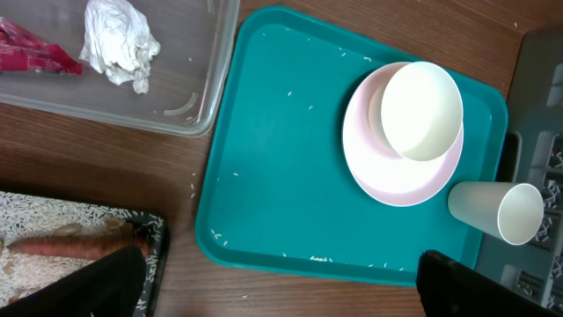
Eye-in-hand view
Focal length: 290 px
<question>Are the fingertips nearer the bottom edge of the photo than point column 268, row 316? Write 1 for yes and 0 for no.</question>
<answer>0</answer>
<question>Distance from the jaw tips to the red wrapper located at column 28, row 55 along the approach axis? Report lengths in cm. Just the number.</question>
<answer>19.2</answer>
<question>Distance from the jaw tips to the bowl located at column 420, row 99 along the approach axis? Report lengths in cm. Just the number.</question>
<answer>31.1</answer>
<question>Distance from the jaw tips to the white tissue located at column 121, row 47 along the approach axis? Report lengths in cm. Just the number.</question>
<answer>20.4</answer>
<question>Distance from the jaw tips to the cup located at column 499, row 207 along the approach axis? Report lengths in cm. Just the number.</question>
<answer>20.7</answer>
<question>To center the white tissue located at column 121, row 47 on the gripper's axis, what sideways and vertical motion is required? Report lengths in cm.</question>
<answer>left 14.5, then up 5.0</answer>
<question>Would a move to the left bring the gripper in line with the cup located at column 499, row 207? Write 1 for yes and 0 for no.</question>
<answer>0</answer>
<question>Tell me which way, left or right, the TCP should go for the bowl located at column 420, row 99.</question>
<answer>right</answer>
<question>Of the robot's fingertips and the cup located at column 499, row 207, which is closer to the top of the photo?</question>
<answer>the cup located at column 499, row 207</answer>
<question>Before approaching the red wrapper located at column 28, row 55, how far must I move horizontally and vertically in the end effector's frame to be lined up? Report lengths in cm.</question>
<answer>left 22.3, then up 4.4</answer>
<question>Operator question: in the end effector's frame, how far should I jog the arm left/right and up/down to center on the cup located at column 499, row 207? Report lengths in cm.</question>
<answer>right 25.8, then down 12.7</answer>
